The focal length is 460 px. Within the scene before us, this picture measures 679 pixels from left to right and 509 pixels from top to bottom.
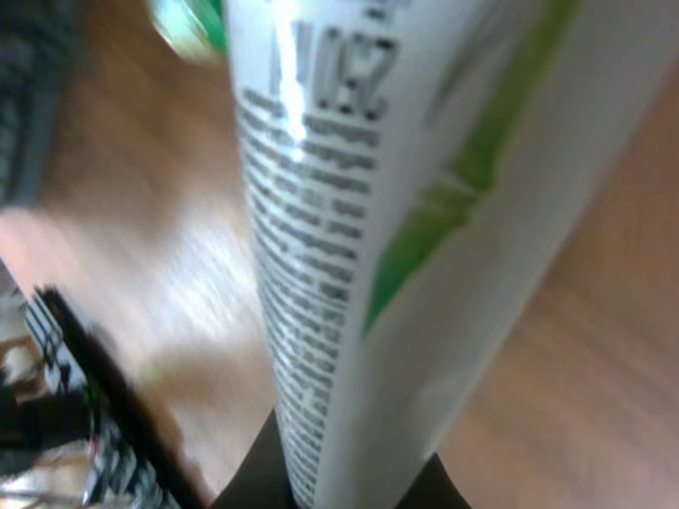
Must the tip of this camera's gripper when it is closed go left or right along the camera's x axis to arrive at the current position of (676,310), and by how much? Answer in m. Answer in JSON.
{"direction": "right", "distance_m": 0.169}

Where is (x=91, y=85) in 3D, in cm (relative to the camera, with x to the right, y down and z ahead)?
(-30.0, -20.5, 54.8)

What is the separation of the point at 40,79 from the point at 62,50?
0.156ft

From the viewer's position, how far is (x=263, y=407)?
38.8 cm

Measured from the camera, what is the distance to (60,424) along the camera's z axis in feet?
1.498

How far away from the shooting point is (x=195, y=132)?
438mm

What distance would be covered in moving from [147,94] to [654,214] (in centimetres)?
46.5

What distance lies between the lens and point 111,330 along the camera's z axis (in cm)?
52.7

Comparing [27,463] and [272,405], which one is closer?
[272,405]

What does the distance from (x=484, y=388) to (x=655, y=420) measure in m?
0.087

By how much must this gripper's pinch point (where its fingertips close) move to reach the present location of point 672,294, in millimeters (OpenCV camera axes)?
(168, -15, 134)

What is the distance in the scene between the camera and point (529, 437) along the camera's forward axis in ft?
0.878

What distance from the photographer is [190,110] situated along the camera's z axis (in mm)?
442

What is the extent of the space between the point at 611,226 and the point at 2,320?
2.849 metres

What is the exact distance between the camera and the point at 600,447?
247 mm

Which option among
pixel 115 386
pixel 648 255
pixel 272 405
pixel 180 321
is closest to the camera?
pixel 648 255

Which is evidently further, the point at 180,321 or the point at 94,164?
the point at 94,164

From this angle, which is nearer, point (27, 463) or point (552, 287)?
point (552, 287)

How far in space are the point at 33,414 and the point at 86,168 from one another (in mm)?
286

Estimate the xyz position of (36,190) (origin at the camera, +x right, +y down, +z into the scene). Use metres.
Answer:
(-0.424, -0.090, 0.632)

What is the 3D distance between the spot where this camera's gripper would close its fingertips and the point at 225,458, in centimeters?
37.1

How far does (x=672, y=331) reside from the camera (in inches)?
9.02

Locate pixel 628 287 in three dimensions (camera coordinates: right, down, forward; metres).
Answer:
(0.151, 0.017, 0.240)

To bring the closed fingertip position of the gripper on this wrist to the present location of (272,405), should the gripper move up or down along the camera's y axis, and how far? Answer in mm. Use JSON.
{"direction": "down", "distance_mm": 91}

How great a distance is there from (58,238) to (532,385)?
59.3 cm

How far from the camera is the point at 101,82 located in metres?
0.535

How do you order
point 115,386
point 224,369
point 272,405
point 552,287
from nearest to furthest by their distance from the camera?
point 552,287 → point 272,405 → point 224,369 → point 115,386
